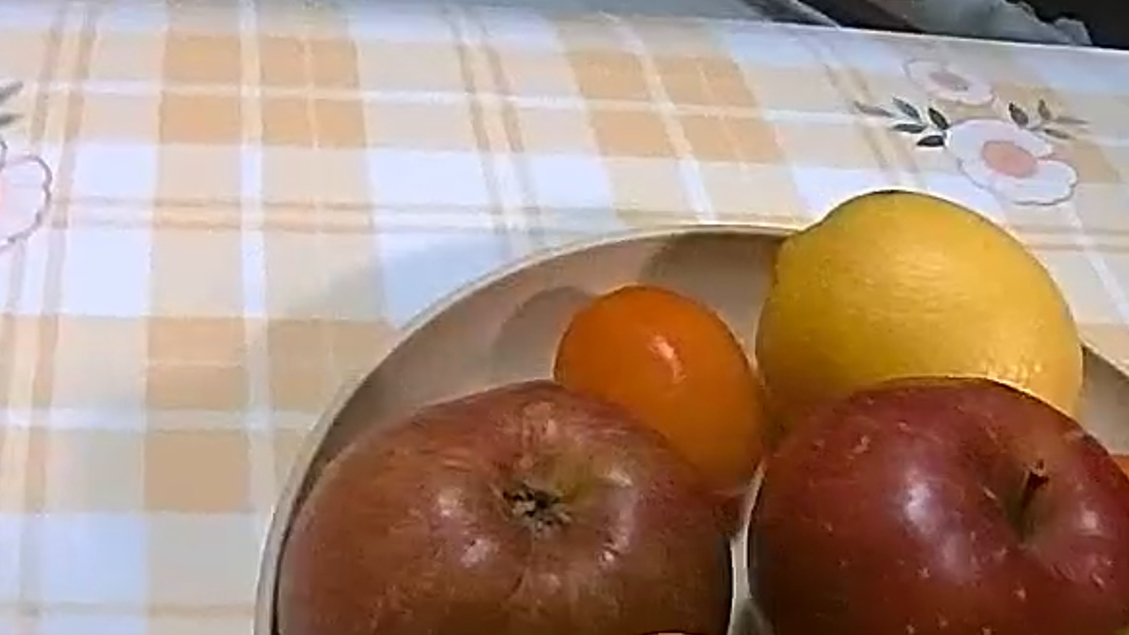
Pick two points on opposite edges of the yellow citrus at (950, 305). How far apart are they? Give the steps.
Physical size: about 5.7 cm
Opposite edges: (762, 310), (1068, 302)
Size in the image = sqrt((1068 - 762)^2 + (310 - 302)^2) = 306 px
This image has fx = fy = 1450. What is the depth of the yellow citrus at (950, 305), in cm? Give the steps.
Distance from the camera = focal length * physical size / size in the image = 1450 * 5.7 / 306 = 27.0 cm
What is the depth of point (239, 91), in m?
0.332
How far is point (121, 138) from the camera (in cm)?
31.1
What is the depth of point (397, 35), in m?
0.365
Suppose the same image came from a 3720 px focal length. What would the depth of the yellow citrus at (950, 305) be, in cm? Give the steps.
Distance from the camera = focal length * physical size / size in the image = 3720 * 5.7 / 306 = 69.3 cm
